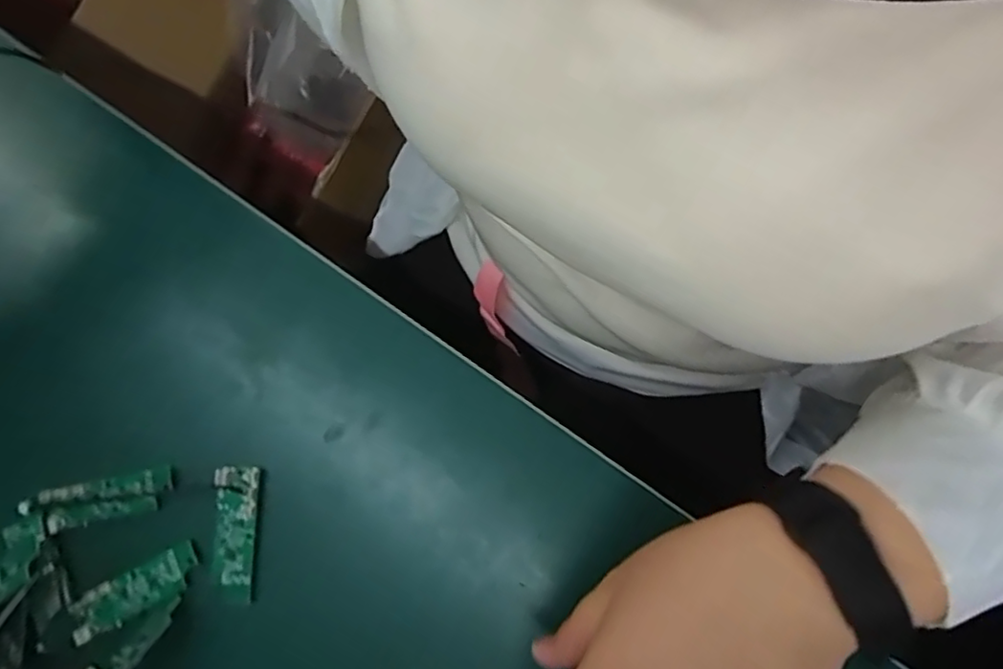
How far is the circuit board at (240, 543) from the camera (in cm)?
34.2
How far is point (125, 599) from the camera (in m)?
0.335
